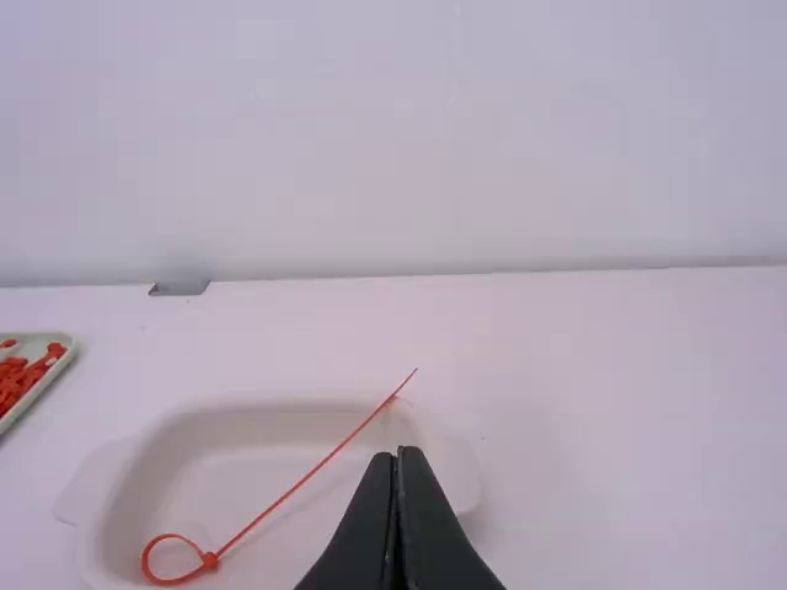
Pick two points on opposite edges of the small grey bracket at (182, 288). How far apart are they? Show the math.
Real size ≈ 6.7 cm
Opposite edges: (149, 290), (206, 287)
Size in the image = √((206 - 149)² + (290 - 287)²) = 57 px
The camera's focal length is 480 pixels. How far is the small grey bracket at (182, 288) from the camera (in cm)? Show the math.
Depth = focal length · real size / size in the image = 480 · 6.7 / 57 = 56.4 cm
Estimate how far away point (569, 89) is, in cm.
50.1
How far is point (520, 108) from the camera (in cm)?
51.0
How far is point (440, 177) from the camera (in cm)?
54.4
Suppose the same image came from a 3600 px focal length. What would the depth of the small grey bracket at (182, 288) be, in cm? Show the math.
Depth = focal length · real size / size in the image = 3600 · 6.7 / 57 = 423.2 cm
